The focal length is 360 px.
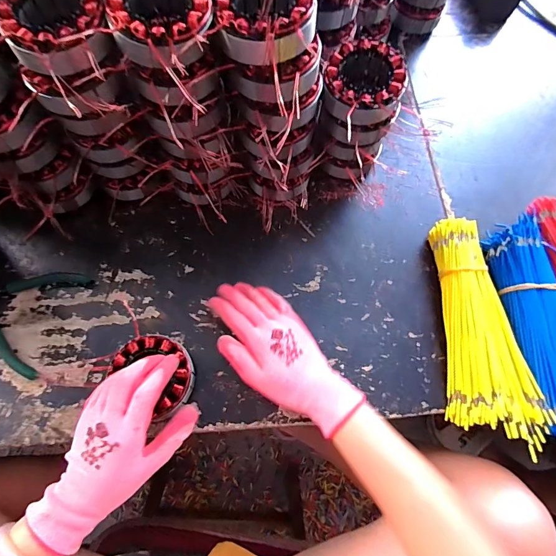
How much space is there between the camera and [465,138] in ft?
1.869

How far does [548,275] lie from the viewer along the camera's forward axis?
44.4 centimetres

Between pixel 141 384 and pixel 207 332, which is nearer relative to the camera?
pixel 141 384

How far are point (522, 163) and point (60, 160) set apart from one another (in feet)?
2.065

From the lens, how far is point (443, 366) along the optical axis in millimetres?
435

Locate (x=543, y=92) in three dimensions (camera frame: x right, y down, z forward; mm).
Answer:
(427, -299, 624)

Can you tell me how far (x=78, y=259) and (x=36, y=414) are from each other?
0.190m

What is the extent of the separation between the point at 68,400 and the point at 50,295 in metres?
0.134

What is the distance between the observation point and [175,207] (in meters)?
0.495

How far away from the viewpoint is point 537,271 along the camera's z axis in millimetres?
441

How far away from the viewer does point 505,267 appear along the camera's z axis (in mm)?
451

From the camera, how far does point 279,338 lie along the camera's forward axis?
385mm

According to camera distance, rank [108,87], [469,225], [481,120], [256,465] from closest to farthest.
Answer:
[108,87] < [469,225] < [481,120] < [256,465]

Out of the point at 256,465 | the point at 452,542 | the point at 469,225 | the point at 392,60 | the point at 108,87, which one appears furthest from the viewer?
the point at 256,465

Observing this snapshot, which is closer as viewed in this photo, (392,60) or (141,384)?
(141,384)

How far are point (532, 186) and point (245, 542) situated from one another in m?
0.660

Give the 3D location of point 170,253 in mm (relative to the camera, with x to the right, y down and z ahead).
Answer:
(-142, -32, 470)

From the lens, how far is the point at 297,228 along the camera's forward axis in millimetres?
493

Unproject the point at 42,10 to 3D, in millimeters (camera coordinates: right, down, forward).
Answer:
(-209, -237, 317)

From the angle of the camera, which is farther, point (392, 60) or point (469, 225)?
point (469, 225)

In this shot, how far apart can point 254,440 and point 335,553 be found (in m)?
0.460

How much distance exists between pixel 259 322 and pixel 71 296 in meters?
0.238

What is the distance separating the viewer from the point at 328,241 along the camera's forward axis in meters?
0.492
